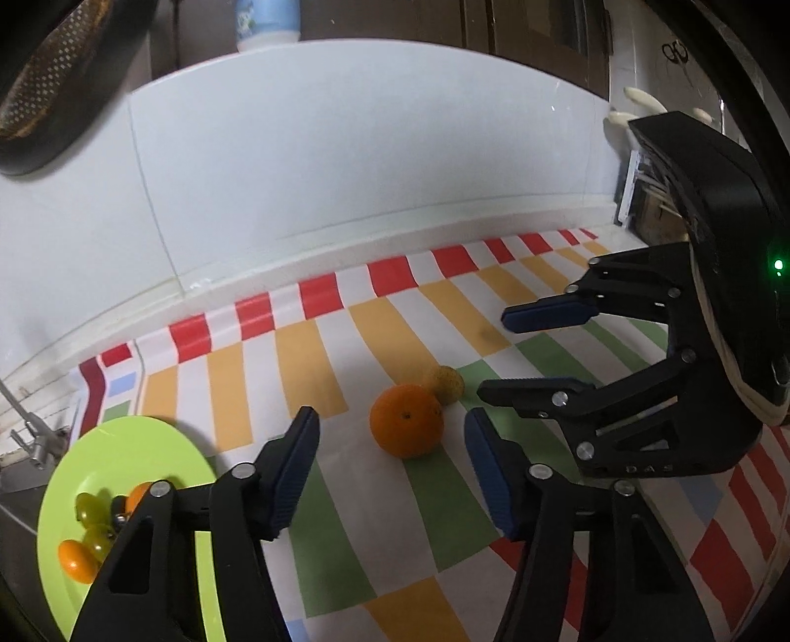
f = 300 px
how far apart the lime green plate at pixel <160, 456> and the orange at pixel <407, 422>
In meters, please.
0.164m
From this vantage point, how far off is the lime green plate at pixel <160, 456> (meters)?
0.145m
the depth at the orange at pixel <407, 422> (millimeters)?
149mm
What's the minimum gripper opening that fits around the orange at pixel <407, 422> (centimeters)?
3.9cm
